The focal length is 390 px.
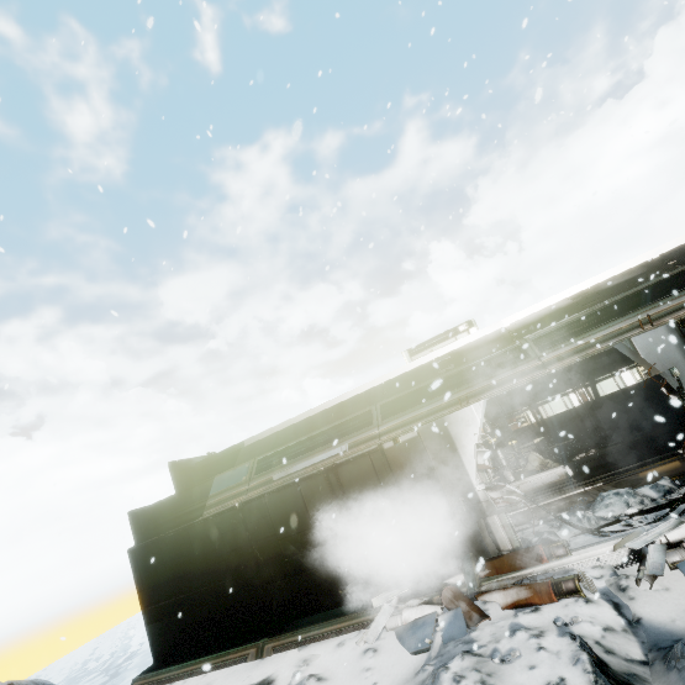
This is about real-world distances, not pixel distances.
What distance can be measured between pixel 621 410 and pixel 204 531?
1400cm

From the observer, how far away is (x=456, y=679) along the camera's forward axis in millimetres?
3861

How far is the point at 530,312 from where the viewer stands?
1034cm

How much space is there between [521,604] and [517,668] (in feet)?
5.65

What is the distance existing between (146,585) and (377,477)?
663 cm

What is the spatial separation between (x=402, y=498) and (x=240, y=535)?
153 inches

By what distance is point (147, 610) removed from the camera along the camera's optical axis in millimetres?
9357

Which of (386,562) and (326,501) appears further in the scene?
(326,501)

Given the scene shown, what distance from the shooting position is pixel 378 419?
351 inches

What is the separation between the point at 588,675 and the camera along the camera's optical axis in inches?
135

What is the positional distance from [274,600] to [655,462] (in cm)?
1047

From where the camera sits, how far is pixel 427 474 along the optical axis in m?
7.79

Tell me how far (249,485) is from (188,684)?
3.95 meters

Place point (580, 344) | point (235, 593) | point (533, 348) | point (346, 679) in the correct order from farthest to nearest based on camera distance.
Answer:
point (235, 593) > point (533, 348) > point (580, 344) > point (346, 679)

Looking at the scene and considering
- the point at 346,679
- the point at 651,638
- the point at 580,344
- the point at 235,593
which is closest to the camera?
the point at 651,638

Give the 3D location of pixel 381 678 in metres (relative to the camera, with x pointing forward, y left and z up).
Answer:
(5.30, -0.56, -4.76)

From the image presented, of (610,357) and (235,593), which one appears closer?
(235,593)

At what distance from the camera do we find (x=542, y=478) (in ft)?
41.0

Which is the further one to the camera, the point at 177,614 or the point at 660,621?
the point at 177,614

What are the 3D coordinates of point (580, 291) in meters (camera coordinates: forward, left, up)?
(9.79, -5.88, 1.20)

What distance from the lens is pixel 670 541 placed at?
17.8ft

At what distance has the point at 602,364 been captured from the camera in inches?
555

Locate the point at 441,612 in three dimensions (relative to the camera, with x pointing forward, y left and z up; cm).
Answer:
(607, -158, -436)
